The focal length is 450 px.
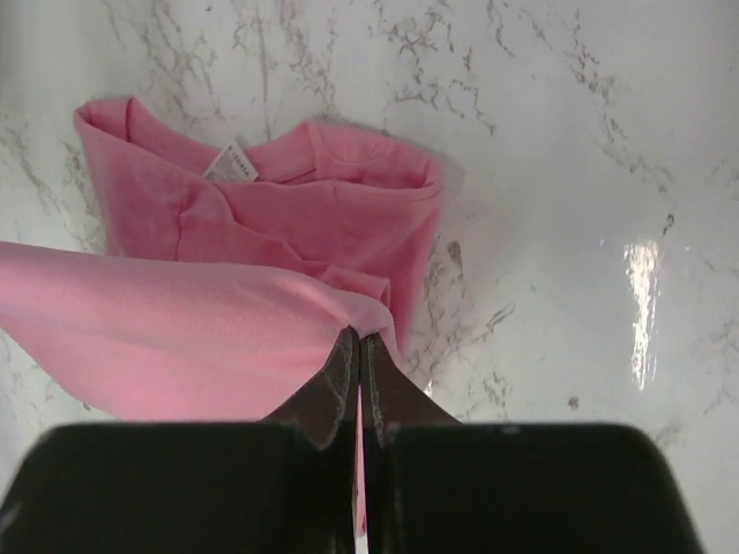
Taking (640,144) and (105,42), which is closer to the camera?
(640,144)

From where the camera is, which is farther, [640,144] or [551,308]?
[551,308]

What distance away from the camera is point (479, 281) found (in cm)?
23.0

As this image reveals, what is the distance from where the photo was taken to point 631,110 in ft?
0.609

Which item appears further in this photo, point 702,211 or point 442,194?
point 442,194

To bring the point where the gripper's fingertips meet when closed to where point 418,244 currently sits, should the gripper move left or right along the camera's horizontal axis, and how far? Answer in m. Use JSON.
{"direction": "right", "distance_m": 0.028}

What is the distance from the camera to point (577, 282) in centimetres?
21.0

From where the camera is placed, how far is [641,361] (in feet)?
0.677

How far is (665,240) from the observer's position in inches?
7.53

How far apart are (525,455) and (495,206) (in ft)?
0.650

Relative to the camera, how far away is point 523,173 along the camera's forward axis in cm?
20.9

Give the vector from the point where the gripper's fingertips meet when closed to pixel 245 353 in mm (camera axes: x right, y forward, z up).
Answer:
(-48, 35, -10)

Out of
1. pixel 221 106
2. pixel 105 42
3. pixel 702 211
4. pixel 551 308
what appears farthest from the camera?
pixel 105 42

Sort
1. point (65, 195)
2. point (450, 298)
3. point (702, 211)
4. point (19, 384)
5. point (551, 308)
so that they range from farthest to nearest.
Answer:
point (19, 384)
point (65, 195)
point (450, 298)
point (551, 308)
point (702, 211)

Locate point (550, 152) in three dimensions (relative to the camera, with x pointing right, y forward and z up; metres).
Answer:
(0.082, 0.202, 0.056)

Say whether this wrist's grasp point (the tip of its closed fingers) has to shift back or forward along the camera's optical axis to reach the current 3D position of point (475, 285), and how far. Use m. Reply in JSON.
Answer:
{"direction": "forward", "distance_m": 0.083}

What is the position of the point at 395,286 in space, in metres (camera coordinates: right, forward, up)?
(0.015, 0.241, -0.005)

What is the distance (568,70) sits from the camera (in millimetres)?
192

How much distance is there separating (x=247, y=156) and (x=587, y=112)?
183 millimetres

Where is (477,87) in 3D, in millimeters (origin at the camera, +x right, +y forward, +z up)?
(51, 209, 89)

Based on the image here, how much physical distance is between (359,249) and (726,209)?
6.40 inches

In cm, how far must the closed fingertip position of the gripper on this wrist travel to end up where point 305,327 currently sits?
2.2

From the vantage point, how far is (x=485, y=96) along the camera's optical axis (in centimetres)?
20.8

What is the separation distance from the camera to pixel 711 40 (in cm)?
17.0

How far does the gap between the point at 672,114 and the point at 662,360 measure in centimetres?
10.6

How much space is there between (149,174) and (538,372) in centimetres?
26.3

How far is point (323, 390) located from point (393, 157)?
16.2 cm
